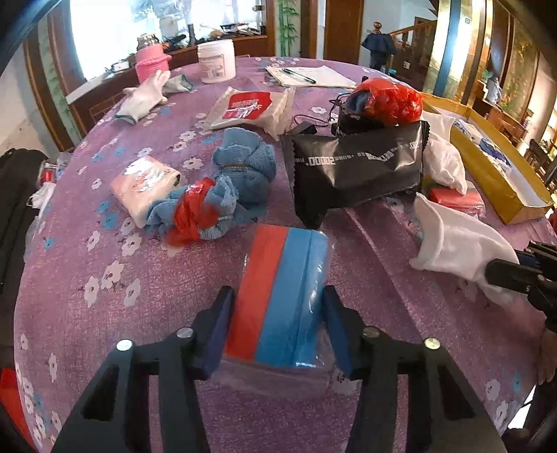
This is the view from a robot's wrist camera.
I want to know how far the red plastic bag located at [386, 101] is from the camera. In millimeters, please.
121 mm
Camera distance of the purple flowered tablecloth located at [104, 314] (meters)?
0.113 m
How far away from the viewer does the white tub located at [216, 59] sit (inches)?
13.6 in
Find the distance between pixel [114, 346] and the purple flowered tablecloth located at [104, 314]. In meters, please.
0.027 m
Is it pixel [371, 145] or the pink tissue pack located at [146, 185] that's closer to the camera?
pixel [371, 145]
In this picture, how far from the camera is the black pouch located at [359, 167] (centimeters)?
11.9 cm
